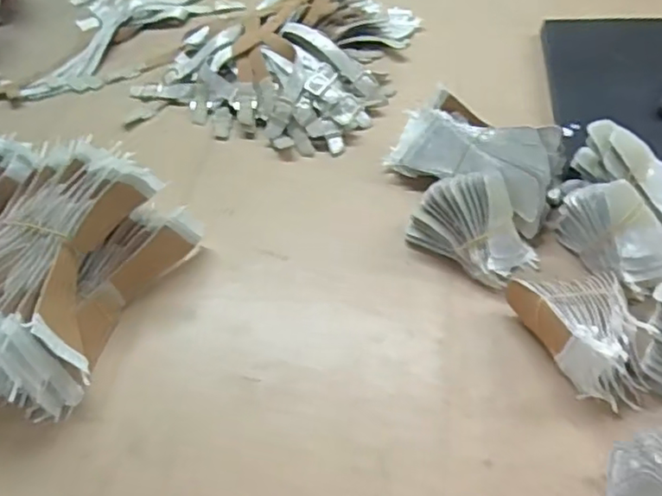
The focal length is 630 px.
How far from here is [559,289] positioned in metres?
0.54

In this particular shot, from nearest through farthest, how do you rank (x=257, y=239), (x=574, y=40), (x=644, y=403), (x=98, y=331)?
1. (x=644, y=403)
2. (x=98, y=331)
3. (x=257, y=239)
4. (x=574, y=40)

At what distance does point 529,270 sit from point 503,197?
77 millimetres

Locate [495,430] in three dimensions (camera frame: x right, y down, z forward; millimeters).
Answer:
(131, 146, 499)

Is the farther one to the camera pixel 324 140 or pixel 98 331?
pixel 324 140

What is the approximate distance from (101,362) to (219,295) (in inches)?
4.61

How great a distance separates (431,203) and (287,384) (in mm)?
218

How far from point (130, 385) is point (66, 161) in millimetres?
218

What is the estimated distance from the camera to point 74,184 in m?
0.56

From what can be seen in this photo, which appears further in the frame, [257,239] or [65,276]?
[257,239]

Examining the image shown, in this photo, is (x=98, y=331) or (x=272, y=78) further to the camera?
(x=272, y=78)

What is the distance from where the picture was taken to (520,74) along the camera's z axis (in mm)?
802

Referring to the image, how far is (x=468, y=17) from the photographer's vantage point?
2.975 ft

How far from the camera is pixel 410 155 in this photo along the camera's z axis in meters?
0.66

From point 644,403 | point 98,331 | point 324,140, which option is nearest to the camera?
point 644,403

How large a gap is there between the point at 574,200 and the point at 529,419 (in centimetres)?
21.0

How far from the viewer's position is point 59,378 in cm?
51.0

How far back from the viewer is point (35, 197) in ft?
1.85

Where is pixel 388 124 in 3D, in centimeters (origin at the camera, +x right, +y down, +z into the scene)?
(6.9, -14.8, 74.7)

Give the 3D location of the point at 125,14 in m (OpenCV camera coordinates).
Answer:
(-0.297, -0.338, 0.905)

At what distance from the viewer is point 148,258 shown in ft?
1.92

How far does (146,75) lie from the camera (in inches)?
32.34

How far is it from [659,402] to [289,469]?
29.9 cm
